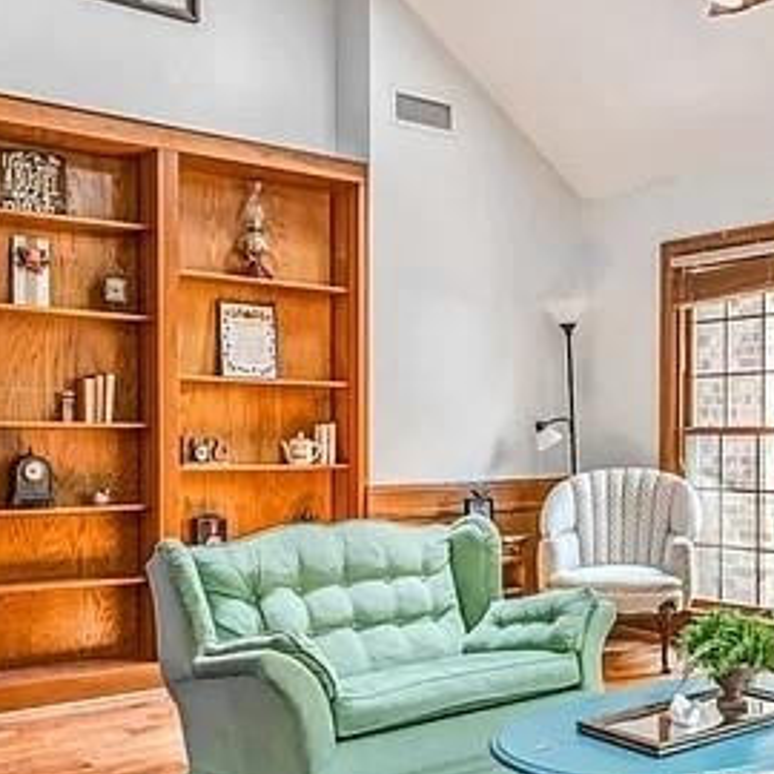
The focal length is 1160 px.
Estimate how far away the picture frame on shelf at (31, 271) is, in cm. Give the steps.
Opposite edges: (30, 234), (30, 307)
Real size ~ 31.7 cm
Apparent size = 307 - 234 = 73 px
Distance from the camera = focal length * real size / apparent size = 1160 * 31.7 / 73 = 503.7 cm
